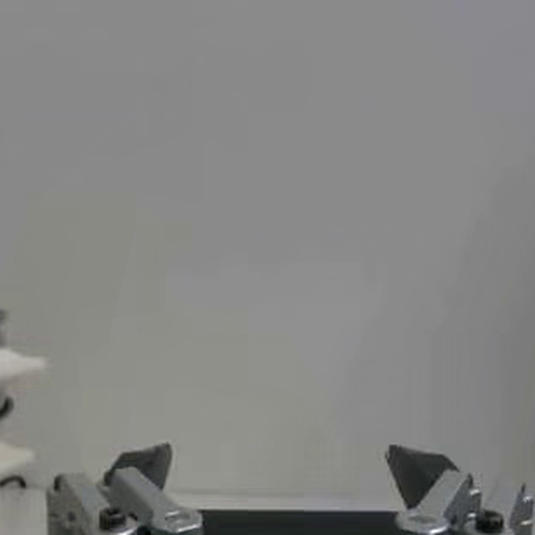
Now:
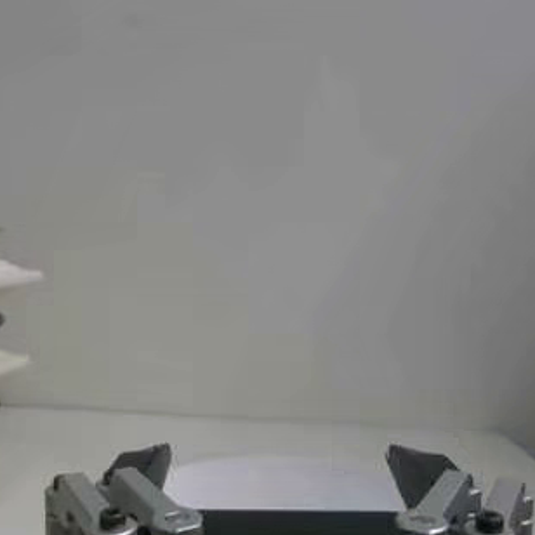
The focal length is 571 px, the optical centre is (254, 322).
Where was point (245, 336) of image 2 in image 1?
[276, 408]
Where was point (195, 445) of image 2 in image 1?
hidden
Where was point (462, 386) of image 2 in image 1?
[518, 456]
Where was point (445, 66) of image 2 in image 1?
[473, 118]
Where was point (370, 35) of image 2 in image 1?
[391, 92]
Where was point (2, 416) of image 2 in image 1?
[26, 500]
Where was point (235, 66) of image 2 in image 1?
[253, 133]
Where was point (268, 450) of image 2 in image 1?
hidden
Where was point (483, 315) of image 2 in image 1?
out of view
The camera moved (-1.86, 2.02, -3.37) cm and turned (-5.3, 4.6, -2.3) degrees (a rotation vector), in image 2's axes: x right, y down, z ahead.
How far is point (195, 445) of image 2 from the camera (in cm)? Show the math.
In image 1: hidden, so can't triangulate
Estimated depth: about 61.6 cm
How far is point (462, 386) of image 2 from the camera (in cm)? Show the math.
In image 1: (518, 456)
Lens distortion: small
With the camera's turn undone = (518, 456) rotated by (5.3, -4.6, 2.3) degrees = (456, 407)
Shift in y = 407 - 386 = 21 px
Pixels from centre = 407 - 322 = 85 px
Depth = (focal length * move down - pixels from centre * move ahead) / shift = (571 * 2.02 - 85 * (-3.37)) / 21 = (1153.42 - (-286.45)) / 21 = 1439.87 / 21 = 68.6 cm
